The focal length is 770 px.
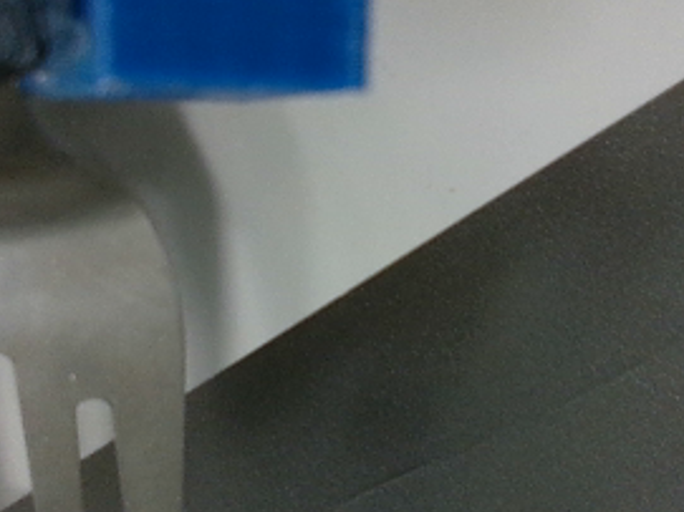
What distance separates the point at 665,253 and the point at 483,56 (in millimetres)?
203

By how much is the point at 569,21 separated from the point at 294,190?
42 millimetres

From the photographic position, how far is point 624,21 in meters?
0.103

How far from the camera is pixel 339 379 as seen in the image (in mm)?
308

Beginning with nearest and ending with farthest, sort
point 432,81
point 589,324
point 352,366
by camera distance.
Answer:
point 432,81 → point 589,324 → point 352,366

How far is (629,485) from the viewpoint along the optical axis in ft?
0.789

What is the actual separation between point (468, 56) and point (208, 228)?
0.042 meters

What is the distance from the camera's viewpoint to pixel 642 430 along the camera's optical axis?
0.248 metres

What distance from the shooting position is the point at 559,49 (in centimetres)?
10.3

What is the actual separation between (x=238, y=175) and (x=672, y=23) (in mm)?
62

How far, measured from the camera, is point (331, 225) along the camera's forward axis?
113 millimetres

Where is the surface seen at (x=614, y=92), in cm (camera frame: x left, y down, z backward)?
(-3.9, -2.4, -11.1)

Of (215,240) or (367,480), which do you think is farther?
(367,480)

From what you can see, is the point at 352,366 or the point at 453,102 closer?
the point at 453,102

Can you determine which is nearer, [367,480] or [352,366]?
[367,480]

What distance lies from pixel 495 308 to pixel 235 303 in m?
0.193

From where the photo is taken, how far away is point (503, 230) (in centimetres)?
31.3

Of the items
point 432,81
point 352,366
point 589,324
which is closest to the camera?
point 432,81

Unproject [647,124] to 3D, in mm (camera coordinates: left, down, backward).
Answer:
(-122, -52, -309)

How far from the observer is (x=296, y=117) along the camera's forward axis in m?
0.098

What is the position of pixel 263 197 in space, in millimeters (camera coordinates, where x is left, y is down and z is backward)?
(11, -8, -106)

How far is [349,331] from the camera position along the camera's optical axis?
319mm
